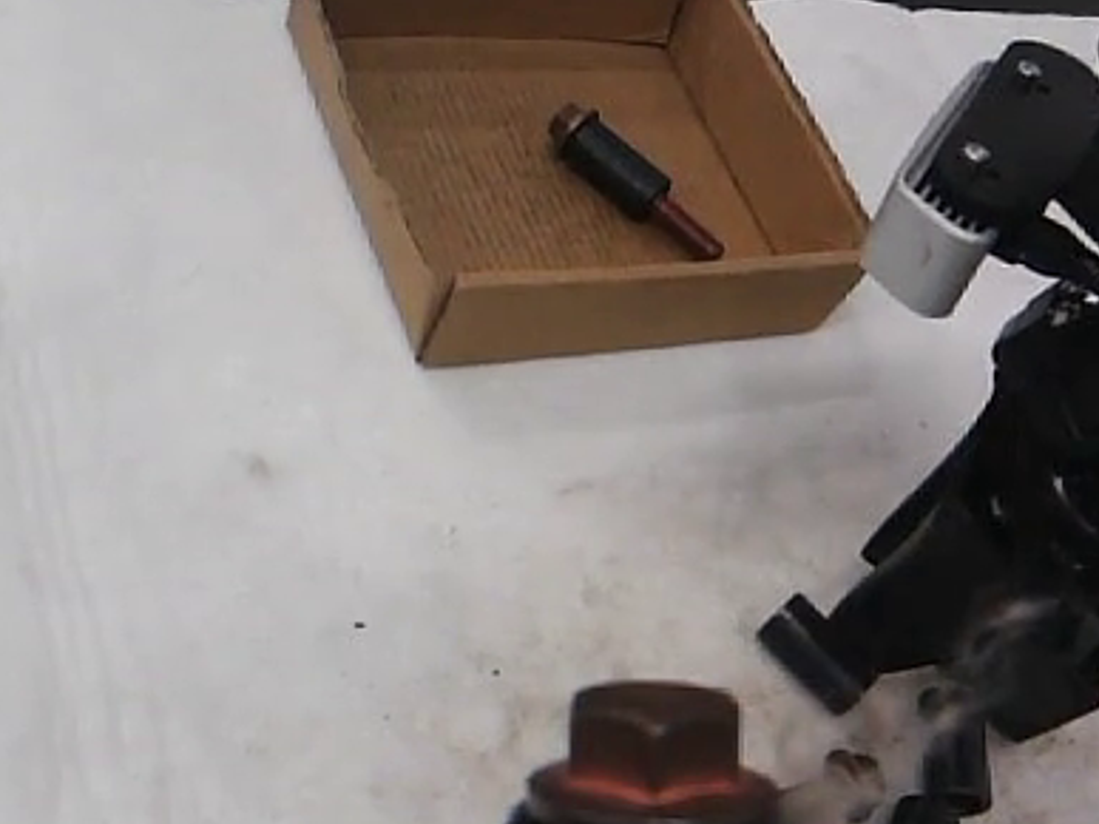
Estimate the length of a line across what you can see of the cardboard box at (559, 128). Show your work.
True size ≈ 17.0 cm
Opposite edges: (333, 149), (808, 107)
Size in the image = √((808 - 333)² + (149 - 107)²) = 477 px
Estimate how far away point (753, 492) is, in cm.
44.3
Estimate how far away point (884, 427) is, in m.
0.480
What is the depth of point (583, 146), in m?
0.482
